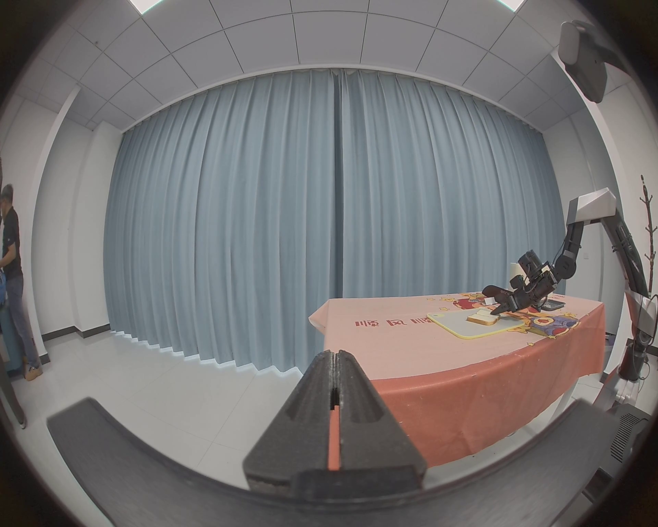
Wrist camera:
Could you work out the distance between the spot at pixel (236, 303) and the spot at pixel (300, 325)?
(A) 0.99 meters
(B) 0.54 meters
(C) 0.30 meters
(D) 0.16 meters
(B)
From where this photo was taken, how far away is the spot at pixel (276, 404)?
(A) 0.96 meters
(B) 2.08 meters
(A)
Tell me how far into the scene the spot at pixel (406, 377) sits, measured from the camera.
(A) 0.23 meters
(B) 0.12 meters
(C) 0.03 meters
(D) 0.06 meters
(A)
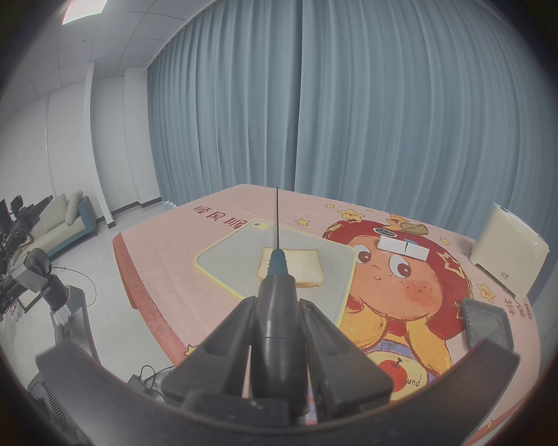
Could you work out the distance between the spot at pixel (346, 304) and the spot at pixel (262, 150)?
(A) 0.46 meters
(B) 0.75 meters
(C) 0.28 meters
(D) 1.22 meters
(D)
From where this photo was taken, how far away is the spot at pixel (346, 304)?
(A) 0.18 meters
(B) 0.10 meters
(A)
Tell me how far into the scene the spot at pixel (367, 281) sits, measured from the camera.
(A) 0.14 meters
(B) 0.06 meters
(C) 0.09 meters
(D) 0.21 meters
(D)
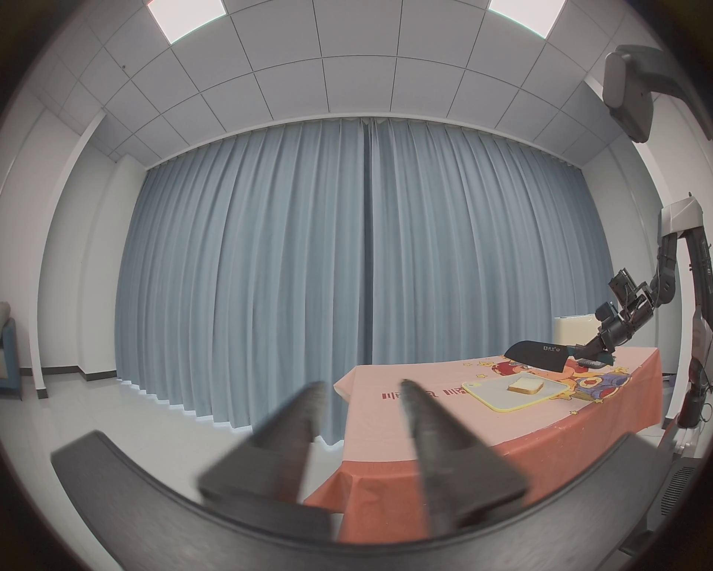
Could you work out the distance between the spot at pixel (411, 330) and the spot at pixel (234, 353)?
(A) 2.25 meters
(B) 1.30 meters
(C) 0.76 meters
(B)
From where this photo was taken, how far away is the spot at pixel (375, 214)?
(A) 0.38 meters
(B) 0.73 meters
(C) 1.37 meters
(C)
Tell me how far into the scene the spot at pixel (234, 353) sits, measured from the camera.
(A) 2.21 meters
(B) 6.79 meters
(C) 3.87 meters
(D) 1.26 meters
(D)
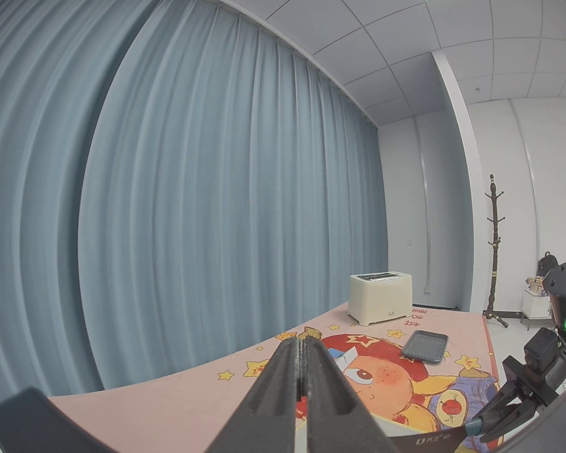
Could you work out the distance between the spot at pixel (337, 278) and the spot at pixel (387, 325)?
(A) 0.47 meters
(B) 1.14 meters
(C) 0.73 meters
(B)
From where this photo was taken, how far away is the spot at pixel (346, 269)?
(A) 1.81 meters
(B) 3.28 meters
(A)
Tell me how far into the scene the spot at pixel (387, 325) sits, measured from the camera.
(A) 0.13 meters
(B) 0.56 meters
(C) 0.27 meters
(B)
